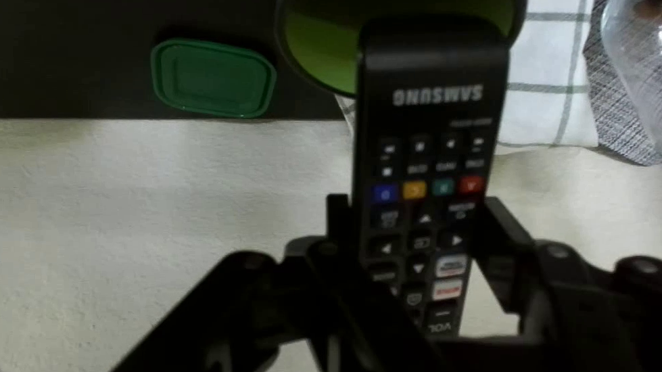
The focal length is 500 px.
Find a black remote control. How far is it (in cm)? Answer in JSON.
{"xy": [432, 57], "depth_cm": 13.4}
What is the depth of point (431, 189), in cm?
15.1
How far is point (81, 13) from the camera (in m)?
0.33
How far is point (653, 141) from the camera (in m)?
0.39
